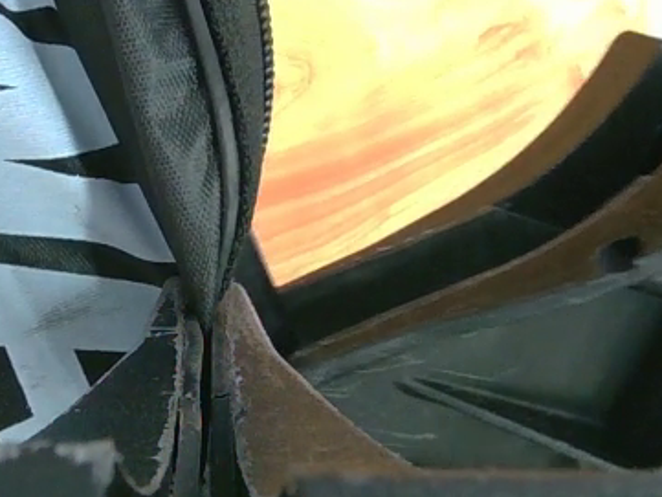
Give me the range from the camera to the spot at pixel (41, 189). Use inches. The spot at pixel (41, 189) sits about 6.8 inches away.
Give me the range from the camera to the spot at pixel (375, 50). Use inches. The spot at pixel (375, 50) sits about 13.7 inches away.
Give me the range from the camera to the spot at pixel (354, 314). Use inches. The spot at pixel (354, 314) sits about 7.2 inches away.
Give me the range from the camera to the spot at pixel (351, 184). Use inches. The spot at pixel (351, 184) sits about 13.0 inches away.
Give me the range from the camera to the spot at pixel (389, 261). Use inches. The spot at pixel (389, 261) sits about 7.2 inches away.
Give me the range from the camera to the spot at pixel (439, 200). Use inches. The spot at pixel (439, 200) sits about 15.3 inches away.
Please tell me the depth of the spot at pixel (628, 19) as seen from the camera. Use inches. About 24.4 inches.
